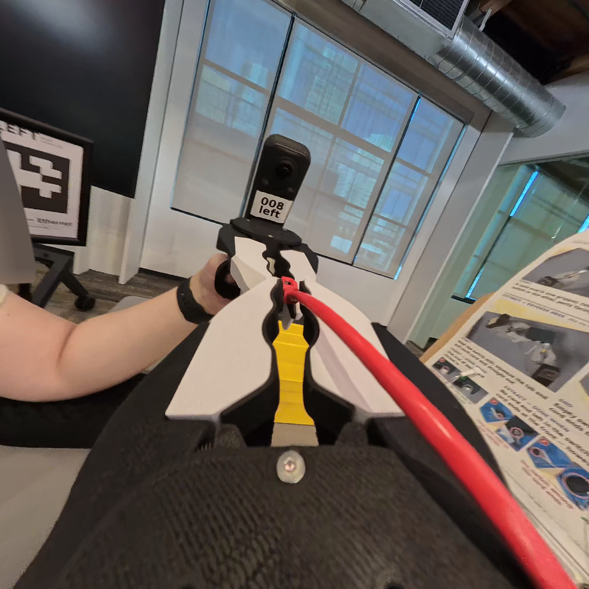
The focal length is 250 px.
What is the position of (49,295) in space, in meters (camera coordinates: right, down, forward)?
(-1.202, 0.005, 1.211)

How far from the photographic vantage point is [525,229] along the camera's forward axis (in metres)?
3.761

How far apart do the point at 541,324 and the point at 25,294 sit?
119.3 centimetres

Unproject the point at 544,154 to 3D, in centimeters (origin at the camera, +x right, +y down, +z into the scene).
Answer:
(244.9, -137.4, 241.9)

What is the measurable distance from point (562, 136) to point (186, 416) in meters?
3.707

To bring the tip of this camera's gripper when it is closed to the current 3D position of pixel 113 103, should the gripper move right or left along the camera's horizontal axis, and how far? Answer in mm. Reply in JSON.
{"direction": "left", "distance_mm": 786}

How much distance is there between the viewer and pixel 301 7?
7.303 ft

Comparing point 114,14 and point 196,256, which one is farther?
point 196,256

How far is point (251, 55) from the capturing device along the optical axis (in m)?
2.346

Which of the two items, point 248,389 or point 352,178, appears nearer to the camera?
point 248,389

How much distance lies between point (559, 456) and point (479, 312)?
199 millimetres

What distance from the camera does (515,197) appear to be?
3.520 metres

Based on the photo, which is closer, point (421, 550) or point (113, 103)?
point (421, 550)

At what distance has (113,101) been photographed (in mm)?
1072

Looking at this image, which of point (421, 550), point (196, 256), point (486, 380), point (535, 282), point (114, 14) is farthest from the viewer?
point (196, 256)

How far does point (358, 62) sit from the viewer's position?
2533 millimetres

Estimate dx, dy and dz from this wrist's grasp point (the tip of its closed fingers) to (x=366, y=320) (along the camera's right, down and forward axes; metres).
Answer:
(0.030, 0.017, -0.048)

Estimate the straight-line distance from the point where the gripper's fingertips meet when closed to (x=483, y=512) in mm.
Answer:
116

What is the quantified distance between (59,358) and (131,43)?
139.0 cm

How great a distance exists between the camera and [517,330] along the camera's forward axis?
1.117 feet

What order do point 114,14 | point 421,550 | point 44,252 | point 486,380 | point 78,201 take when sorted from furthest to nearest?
point 44,252, point 114,14, point 78,201, point 486,380, point 421,550

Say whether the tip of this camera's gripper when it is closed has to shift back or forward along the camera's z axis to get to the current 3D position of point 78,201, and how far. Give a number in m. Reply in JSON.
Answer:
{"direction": "forward", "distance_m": 0.583}

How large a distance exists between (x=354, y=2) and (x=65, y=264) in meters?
2.652

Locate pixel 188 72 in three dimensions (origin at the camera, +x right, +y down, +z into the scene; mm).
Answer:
(-964, -2016, 2247)

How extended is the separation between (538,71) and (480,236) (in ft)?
5.498

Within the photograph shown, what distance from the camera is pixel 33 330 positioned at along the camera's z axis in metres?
0.281

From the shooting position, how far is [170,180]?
8.174ft
